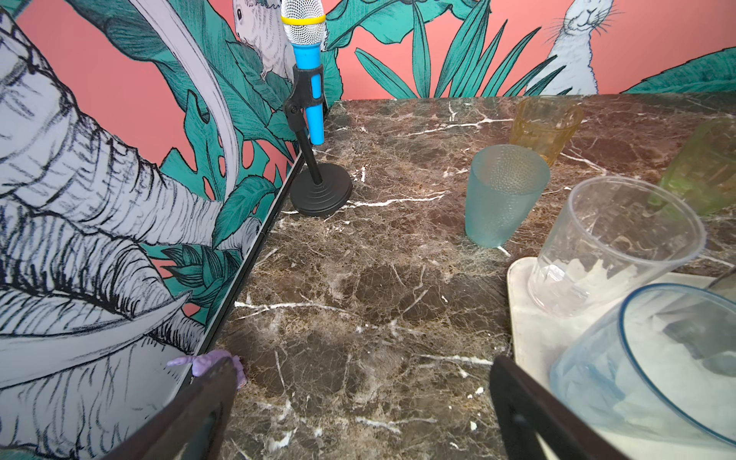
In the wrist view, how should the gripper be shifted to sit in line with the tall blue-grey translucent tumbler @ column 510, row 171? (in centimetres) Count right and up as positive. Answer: (17.0, 0.6)
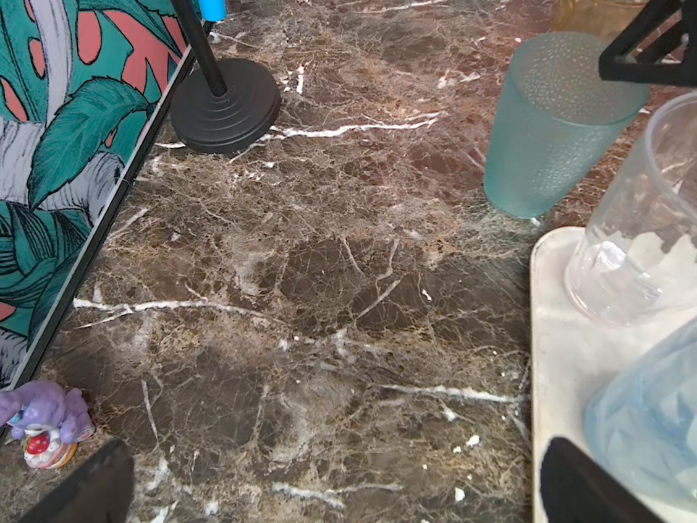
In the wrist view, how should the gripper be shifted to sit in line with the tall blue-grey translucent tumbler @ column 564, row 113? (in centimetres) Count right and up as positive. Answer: (14.1, 3.2)
